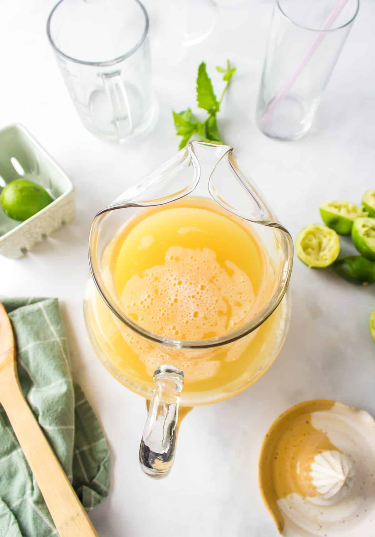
Prompt: How long do you think the mint sprig is?
Response: 9.6 cm

Prompt: Any idea how wide the pitcher handle at (162, 423) is?
Response: 2.0 cm

Prompt: what depth is the glass pitcher at
Response: 53.9 cm

Prompt: Which one is farther, camera-wise: the pitcher handle at (162, 423) or the mint sprig?
Response: the mint sprig

Prompt: In the real world, how wide is the glass pitcher?
Response: 15.0 cm

Prompt: Sanity check: how long is the squeezed lime half at (340, 215) really?
Response: 4.3 cm

Prompt: Quick one: depth of the pitcher rim?
Response: 46.5 cm

Prompt: Quick check: the pitcher rim wider than 6 cm?
Response: yep

